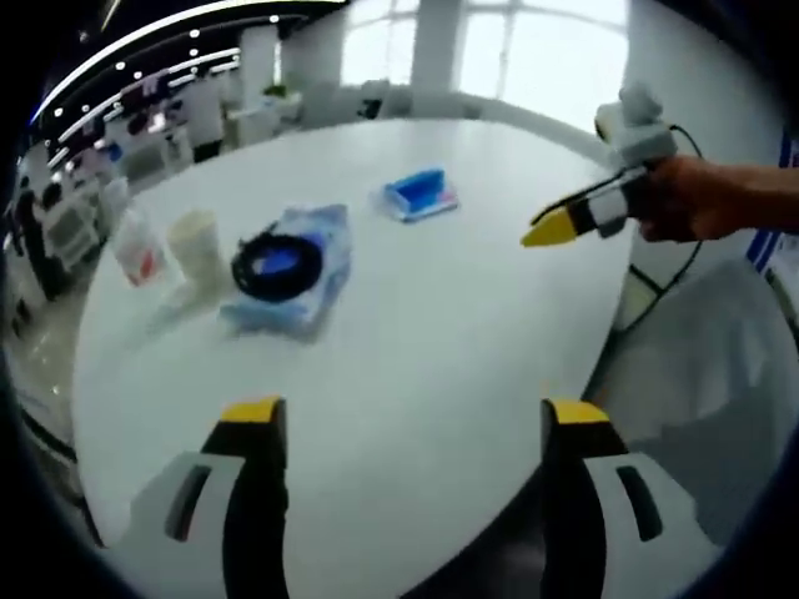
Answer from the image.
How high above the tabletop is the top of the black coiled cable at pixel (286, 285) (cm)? 2.5
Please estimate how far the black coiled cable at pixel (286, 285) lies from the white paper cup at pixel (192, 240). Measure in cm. 12.5
